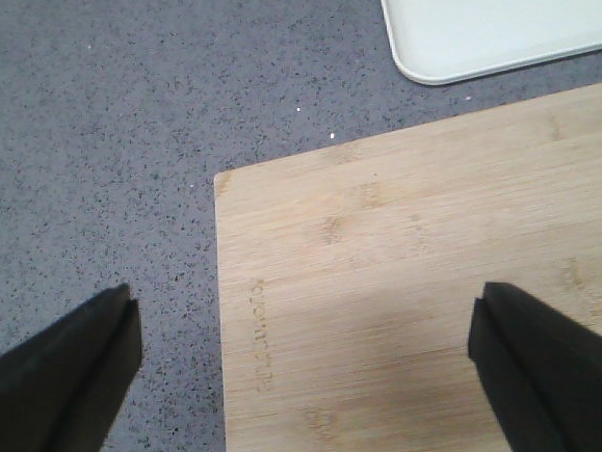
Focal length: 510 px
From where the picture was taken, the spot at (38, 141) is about 447 mm away.
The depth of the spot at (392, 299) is 308 mm.
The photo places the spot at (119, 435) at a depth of 332 mm.
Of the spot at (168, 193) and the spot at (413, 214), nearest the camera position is the spot at (413, 214).
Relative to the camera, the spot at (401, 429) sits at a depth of 282 mm.
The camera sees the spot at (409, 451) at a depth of 277 mm.
